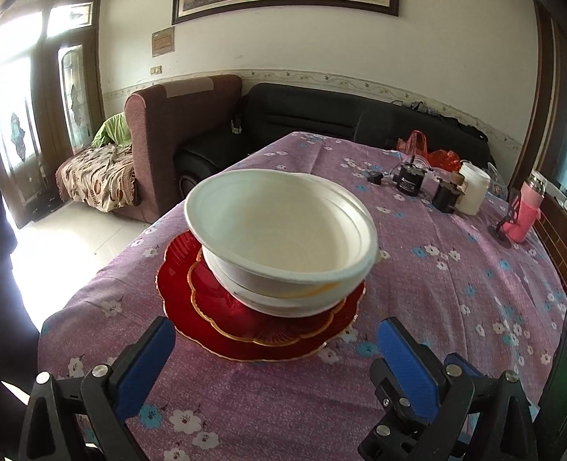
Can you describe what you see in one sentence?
A stack of whitish bowls sits on red, gold-edged dishes on a cloth-covered table between two grippers, with a black sofa and a brown armchair behind.
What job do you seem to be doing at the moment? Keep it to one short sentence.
I seem to be stacking or handling bowls and plates on a table.
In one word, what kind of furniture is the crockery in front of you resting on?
Table
Using depth, how far is the black sofa near 304,116 from the white bowls near 281,234?
~147.6cm
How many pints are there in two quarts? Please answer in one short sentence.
There are four pints in two quarts.
